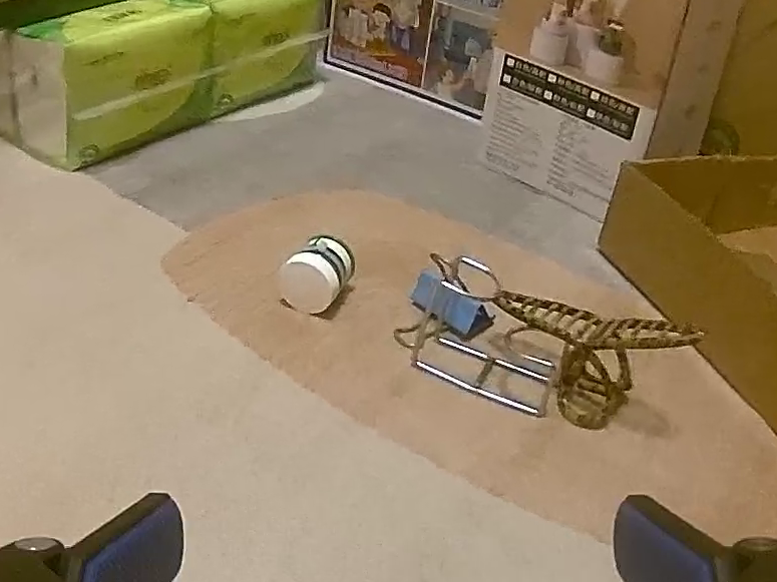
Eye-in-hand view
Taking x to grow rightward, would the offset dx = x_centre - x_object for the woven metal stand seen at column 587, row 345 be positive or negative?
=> negative
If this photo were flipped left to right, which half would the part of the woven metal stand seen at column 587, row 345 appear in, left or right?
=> left
